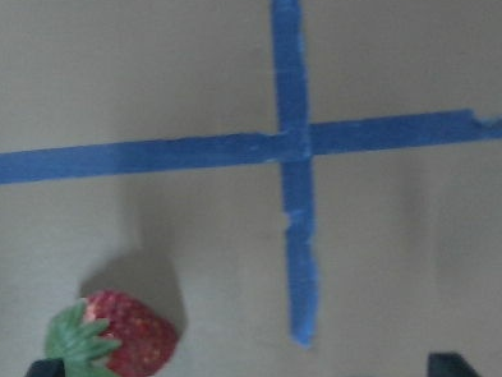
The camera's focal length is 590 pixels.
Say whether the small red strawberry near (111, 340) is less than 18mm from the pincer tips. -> No
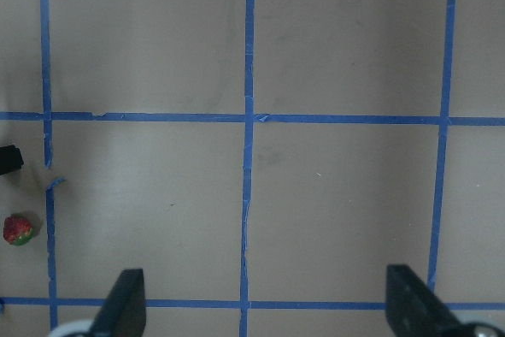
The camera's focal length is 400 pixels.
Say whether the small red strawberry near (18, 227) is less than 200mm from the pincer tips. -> No
